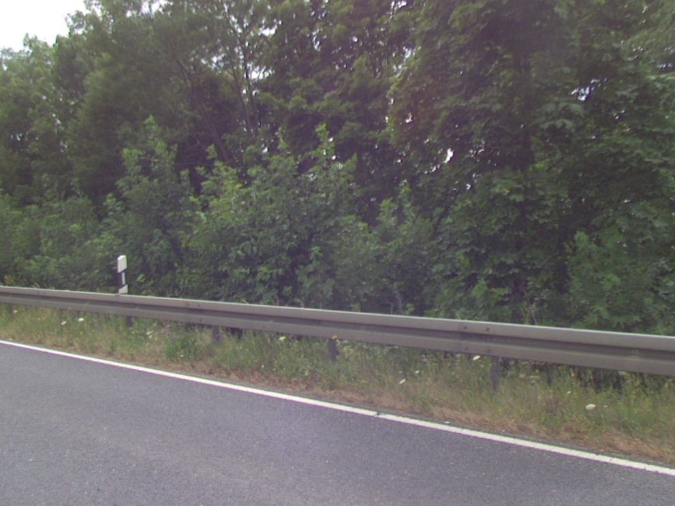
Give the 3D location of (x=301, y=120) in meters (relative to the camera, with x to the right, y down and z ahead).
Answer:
(-0.92, -3.19, 16.74)

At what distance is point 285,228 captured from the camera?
10.5m

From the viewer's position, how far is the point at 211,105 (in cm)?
2552

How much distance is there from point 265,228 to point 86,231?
7.21 metres

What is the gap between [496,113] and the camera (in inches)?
324

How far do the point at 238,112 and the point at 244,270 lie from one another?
1502 cm

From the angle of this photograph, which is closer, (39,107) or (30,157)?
(39,107)

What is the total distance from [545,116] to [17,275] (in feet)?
49.0

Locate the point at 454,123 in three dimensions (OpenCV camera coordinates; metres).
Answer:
(1.43, -1.56, 8.57)

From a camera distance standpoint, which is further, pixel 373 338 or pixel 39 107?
pixel 39 107

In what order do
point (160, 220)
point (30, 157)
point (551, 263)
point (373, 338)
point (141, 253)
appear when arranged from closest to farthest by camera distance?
1. point (373, 338)
2. point (551, 263)
3. point (141, 253)
4. point (160, 220)
5. point (30, 157)

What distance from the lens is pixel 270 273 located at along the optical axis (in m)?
10.1

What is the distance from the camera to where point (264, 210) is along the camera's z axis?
11.5 meters

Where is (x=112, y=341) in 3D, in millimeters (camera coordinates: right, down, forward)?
(-3312, 1267, 9769)

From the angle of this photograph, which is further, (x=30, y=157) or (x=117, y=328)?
(x=30, y=157)

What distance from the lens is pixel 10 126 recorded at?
2856cm

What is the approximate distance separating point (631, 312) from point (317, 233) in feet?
16.1

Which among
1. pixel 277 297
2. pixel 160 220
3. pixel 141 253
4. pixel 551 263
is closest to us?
pixel 551 263

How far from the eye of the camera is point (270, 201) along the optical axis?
11.8m

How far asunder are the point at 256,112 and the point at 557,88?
609 inches

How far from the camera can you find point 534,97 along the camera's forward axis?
892cm

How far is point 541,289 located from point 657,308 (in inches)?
78.9

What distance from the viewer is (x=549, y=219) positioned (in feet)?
26.7
